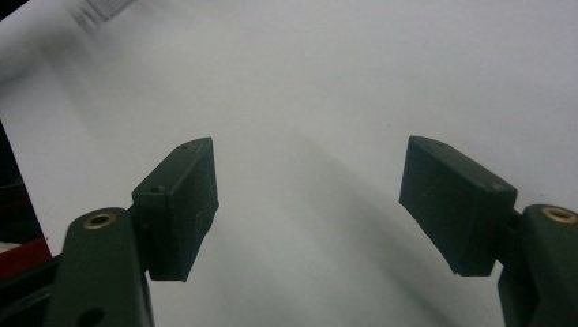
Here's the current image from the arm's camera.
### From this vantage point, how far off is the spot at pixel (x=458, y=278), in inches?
4.6 in

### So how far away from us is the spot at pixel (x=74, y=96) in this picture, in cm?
26.9 cm

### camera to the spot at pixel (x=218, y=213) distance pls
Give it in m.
0.164 m

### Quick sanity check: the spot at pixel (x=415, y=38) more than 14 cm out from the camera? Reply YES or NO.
YES

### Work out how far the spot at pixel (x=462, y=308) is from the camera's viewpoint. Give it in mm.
111 mm

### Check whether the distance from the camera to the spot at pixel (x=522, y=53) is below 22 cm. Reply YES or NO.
YES

